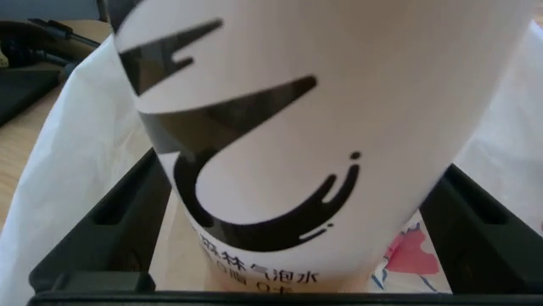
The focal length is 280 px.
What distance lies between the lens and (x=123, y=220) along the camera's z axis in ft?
0.246

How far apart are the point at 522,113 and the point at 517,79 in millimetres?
23

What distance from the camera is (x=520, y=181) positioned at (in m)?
0.166

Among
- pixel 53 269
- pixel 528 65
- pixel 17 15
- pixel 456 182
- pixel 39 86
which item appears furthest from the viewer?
pixel 39 86

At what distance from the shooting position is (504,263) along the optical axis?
2.58 inches

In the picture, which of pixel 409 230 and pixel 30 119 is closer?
pixel 409 230

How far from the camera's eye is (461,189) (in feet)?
0.289

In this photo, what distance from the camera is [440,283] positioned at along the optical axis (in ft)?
0.567

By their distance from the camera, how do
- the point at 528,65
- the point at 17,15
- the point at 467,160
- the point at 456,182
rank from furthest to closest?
the point at 17,15
the point at 467,160
the point at 528,65
the point at 456,182

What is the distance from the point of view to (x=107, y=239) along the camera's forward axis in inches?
2.70

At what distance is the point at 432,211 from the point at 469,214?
17 mm

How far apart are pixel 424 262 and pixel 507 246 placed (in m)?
0.131

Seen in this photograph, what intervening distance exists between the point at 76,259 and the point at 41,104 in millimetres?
393

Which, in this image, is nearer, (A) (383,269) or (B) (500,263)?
(B) (500,263)

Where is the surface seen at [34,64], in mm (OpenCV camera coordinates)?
(-365, -135, 436)

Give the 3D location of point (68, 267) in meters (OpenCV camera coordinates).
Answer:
(-0.044, 0.025, 0.061)

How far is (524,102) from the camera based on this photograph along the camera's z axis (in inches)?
6.12

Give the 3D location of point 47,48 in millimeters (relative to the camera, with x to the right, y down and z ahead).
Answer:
(-345, -159, 436)

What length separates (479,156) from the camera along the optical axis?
0.574 ft

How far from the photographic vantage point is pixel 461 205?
0.082 meters

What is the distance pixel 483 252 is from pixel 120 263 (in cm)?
9.2

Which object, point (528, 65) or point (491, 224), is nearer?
point (491, 224)
